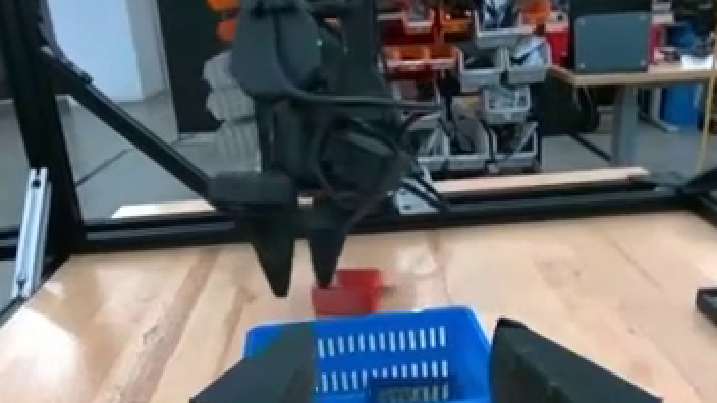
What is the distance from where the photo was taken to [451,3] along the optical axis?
7.232ft

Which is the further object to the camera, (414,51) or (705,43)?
(705,43)

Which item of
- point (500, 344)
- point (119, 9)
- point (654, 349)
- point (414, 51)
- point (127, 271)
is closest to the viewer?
point (500, 344)

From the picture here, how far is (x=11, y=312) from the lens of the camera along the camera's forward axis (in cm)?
61.3

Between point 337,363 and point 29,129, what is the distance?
18.32 inches

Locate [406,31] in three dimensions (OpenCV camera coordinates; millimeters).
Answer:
(158, -567, 2243)

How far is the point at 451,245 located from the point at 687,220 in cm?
25.3

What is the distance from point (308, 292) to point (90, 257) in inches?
11.20

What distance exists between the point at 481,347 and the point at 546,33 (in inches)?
82.08

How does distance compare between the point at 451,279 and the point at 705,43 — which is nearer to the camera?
the point at 451,279

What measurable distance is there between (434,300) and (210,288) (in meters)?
0.218

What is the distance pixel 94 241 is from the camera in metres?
0.746

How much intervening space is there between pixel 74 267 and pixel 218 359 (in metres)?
0.292

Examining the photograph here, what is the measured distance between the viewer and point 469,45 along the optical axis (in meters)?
2.265

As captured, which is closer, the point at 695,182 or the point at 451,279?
the point at 451,279

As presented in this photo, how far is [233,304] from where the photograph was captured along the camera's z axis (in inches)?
23.38

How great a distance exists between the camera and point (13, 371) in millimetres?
506

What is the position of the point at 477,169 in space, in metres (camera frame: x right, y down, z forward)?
(0.418, -0.108, 2.348)

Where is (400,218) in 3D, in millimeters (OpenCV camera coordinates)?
(46, 21, 740)

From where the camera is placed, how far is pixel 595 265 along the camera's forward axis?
0.619 metres

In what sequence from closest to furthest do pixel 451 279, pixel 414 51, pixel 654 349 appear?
pixel 654 349 < pixel 451 279 < pixel 414 51

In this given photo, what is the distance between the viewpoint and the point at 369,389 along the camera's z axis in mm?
430

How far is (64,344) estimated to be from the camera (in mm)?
544
